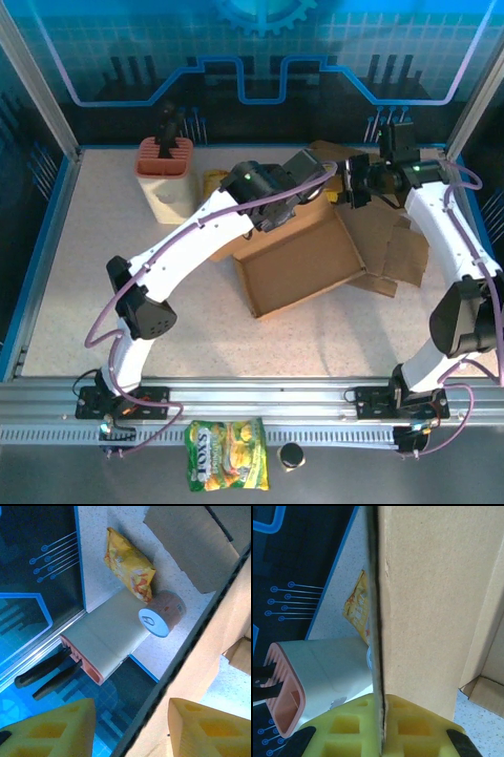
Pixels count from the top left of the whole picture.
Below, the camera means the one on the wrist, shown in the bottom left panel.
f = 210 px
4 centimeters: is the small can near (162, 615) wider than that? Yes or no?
yes

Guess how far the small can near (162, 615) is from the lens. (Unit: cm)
38.8

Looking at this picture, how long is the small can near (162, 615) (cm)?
9.5

